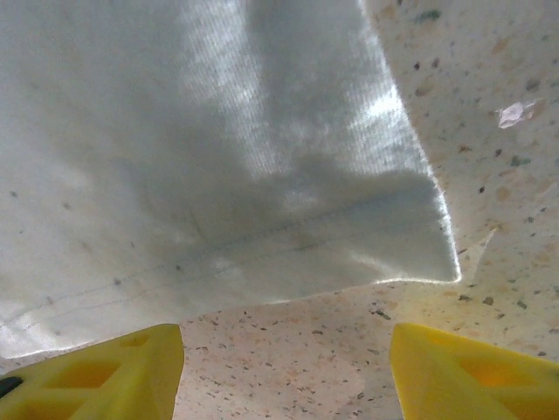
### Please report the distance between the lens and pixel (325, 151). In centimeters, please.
7.0

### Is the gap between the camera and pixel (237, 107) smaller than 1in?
no

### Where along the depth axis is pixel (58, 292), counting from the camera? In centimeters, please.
11.9

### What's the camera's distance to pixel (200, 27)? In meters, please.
0.060

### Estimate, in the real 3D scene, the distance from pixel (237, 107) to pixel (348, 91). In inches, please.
0.9

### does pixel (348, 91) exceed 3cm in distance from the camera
yes

